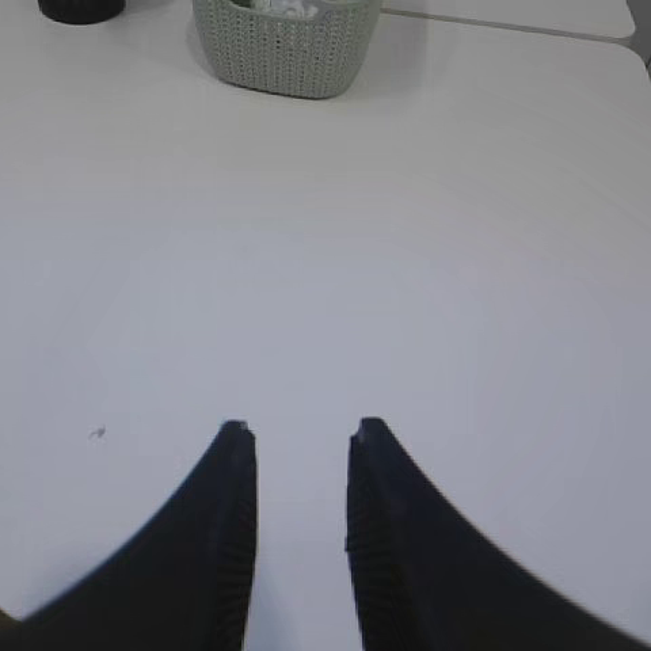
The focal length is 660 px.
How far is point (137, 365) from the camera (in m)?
0.388
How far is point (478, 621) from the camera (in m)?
0.063
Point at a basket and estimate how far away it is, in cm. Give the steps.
Position in the image: (299, 57)
Edge pixels: (204, 49), (365, 49)
Apparent size = 365 − 204 = 161 px
True size ≈ 13.4 cm
Distance from the camera = focal length × true size / apparent size = 660 × 13.4 / 161 = 54.9 cm
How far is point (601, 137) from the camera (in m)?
0.564
